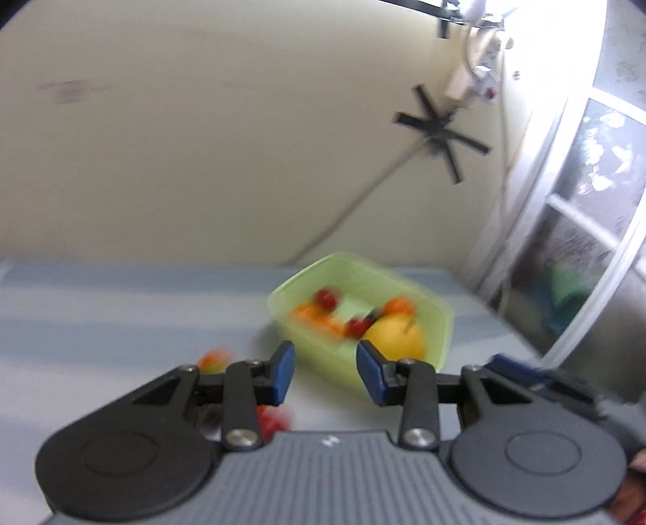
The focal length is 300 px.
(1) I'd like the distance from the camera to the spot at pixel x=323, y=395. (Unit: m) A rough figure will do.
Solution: 0.25 m
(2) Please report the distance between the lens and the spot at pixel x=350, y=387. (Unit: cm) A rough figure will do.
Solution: 26 cm
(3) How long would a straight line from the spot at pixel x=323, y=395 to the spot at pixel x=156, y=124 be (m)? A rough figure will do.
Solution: 0.31 m
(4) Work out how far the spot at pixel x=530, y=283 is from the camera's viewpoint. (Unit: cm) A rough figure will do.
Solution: 54 cm
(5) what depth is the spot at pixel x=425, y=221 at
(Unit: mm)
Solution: 500 mm
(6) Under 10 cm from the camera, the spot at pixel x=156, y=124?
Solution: no
